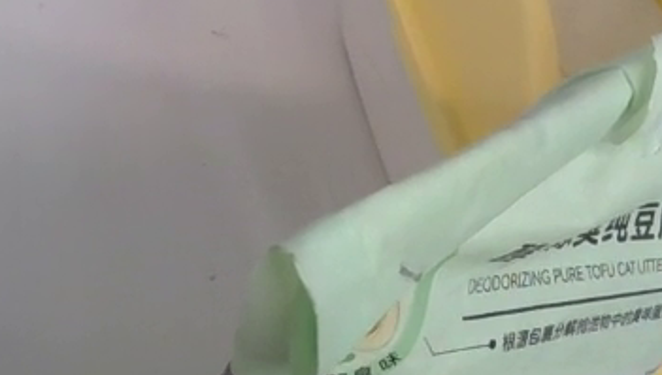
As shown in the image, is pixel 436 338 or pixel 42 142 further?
pixel 42 142

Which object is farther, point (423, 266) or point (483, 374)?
point (483, 374)

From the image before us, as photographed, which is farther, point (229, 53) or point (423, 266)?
point (229, 53)

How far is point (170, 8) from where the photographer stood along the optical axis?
50.1 centimetres

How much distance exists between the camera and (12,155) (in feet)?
1.251

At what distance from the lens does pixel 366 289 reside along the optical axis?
0.104 m

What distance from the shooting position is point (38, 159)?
1.271 ft

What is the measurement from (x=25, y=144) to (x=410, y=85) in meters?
0.202

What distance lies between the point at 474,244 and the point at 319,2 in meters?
0.432

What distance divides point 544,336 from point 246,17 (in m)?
0.370

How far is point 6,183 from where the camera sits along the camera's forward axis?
370 mm

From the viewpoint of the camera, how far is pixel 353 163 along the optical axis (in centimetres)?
49.3

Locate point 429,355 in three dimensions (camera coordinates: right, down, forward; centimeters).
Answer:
(2.2, 3.8, 18.1)

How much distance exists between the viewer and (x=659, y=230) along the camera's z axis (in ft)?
0.723

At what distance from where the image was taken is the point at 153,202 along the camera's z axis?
40.4 centimetres

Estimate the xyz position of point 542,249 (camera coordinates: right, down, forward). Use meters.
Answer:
(0.049, 0.015, 0.191)

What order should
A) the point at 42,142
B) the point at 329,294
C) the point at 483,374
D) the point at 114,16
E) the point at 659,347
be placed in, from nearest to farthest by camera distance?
the point at 329,294
the point at 483,374
the point at 659,347
the point at 42,142
the point at 114,16

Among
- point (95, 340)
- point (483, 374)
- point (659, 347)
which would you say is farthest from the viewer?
point (95, 340)

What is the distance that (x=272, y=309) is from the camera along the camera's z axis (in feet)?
0.320

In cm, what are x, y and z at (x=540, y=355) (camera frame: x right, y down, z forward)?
(5.4, 4.4, 21.0)

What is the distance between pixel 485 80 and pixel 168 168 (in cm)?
16.6

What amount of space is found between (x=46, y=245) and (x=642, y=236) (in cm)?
25.5

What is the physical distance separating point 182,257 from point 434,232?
291 mm
